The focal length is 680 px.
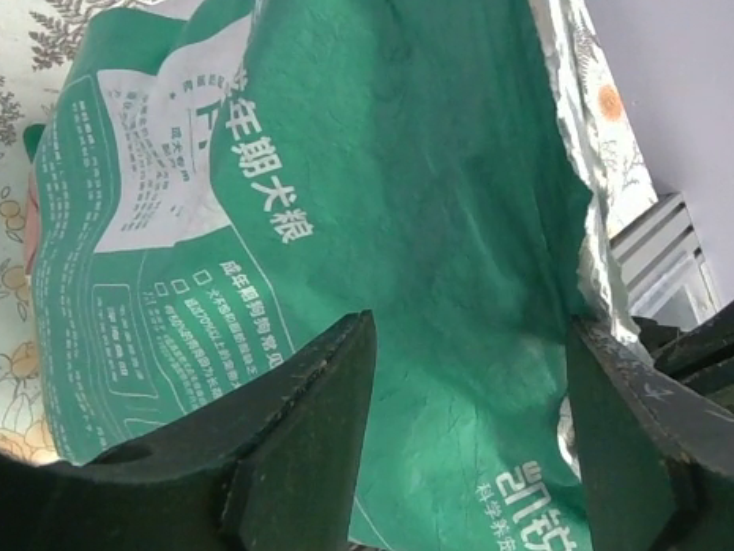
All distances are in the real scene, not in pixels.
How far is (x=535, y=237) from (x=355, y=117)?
4.6 centimetres

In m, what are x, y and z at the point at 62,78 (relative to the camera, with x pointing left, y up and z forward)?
(0.171, 0.113, 0.412)

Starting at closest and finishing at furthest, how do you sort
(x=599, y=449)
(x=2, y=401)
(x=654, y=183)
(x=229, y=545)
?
(x=229, y=545) → (x=599, y=449) → (x=2, y=401) → (x=654, y=183)

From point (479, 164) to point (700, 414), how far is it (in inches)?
2.69

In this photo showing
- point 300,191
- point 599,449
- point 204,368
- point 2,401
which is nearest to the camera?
point 599,449

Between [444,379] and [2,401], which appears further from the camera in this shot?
[2,401]

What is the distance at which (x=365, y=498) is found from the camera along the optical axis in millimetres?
174

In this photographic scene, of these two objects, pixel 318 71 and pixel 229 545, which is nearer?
pixel 229 545

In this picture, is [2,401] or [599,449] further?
[2,401]

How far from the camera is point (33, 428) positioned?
39.1 cm

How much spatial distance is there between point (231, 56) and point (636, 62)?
2.182 ft

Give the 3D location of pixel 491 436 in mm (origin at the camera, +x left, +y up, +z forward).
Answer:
(-31, -40, 169)

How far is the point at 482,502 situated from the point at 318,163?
0.094 metres

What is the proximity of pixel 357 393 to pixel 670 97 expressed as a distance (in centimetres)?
70.1

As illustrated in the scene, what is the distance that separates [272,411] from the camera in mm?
93

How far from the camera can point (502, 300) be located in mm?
145

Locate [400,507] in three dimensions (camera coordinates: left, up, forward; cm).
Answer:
(-0.9, -5.8, 17.3)

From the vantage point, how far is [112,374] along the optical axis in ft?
0.691

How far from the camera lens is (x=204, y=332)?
0.581 feet

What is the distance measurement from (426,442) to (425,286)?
0.042m

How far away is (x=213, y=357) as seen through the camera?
0.587ft

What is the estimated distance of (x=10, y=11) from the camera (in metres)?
0.401

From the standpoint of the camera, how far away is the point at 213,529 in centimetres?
6.4
